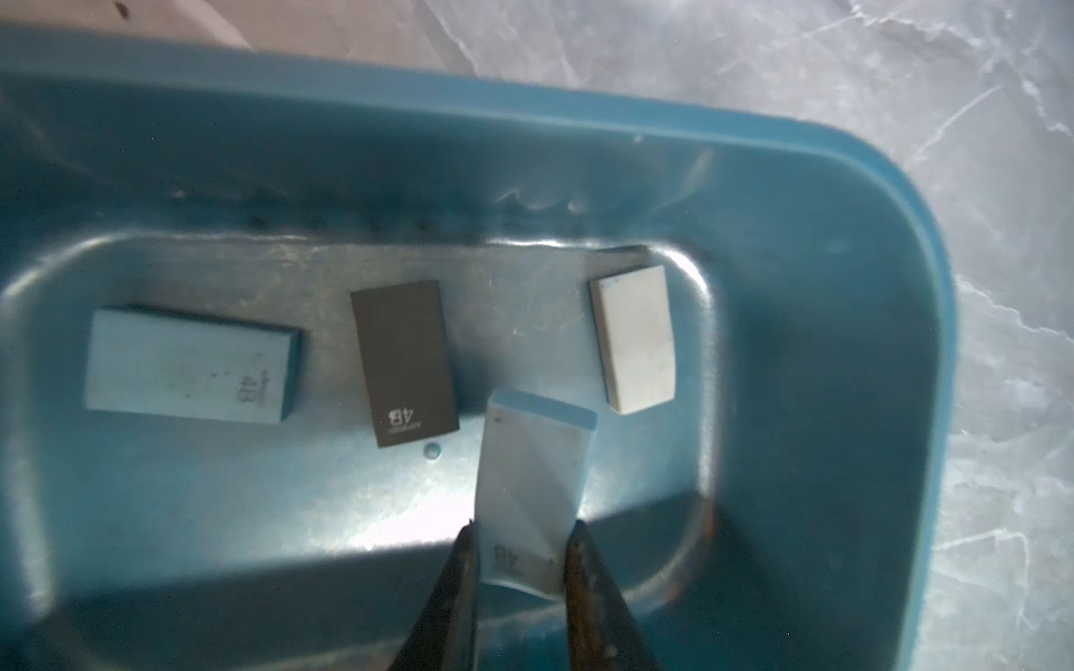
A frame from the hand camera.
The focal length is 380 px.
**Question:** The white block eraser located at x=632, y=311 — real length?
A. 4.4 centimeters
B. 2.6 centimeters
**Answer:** A

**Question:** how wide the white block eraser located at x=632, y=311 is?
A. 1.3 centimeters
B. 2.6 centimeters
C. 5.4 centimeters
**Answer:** B

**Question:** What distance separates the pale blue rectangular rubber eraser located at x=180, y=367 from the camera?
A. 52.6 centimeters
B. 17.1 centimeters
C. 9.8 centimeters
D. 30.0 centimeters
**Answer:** C

